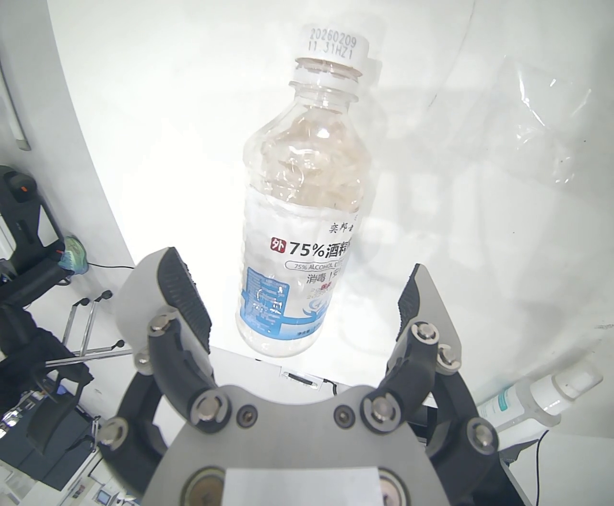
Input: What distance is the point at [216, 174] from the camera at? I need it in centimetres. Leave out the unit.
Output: 17.2
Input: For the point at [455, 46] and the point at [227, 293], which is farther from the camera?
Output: point at [227, 293]
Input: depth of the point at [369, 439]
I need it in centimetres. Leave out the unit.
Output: 5.2
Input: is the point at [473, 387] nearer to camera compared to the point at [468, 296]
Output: no
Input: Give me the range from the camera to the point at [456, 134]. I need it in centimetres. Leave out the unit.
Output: 11.8
